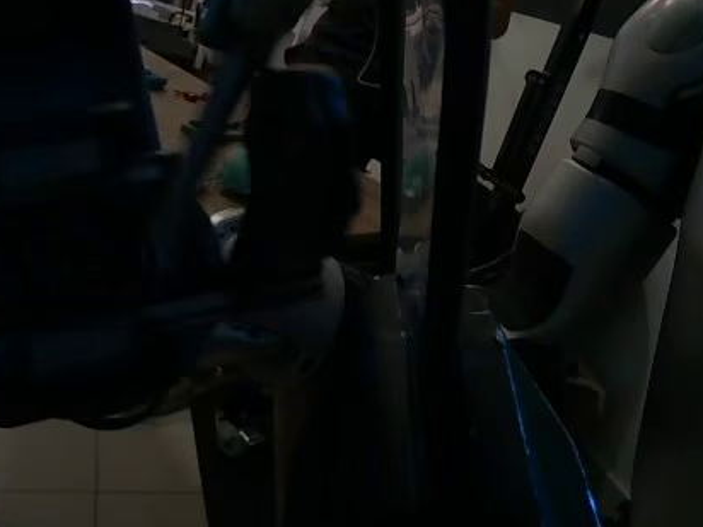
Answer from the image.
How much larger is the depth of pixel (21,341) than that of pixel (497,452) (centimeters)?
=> 6.6 cm
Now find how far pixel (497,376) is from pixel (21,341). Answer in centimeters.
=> 10.0 cm
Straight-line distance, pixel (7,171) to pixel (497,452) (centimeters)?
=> 11.4 cm
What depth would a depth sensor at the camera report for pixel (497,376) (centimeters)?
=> 7.3 cm
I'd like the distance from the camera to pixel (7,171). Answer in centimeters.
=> 13.5 cm
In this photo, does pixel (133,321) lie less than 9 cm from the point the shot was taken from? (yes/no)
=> no
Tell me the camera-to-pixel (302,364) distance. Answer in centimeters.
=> 30.2 cm
